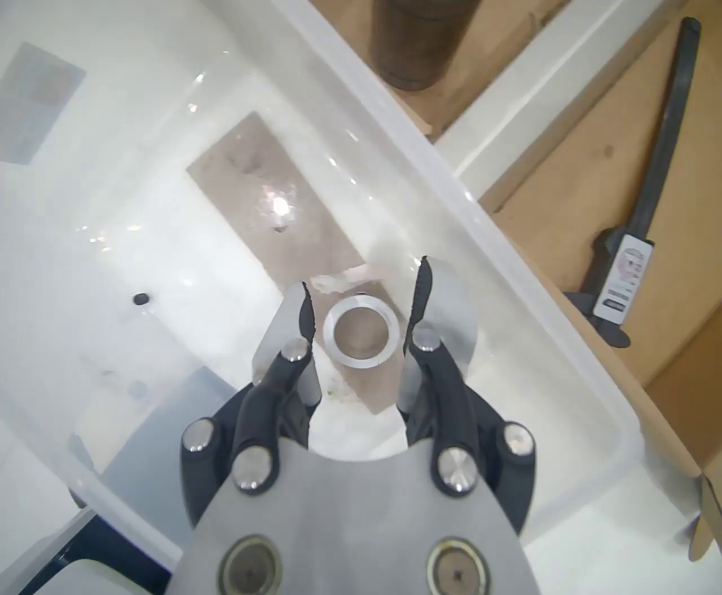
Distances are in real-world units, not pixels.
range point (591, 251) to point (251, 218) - 0.23 m
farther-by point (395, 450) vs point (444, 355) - 0.13 m
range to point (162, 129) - 0.17 m
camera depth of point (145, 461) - 0.12 m
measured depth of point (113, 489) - 0.10 m
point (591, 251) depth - 0.18 m
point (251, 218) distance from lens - 0.17 m
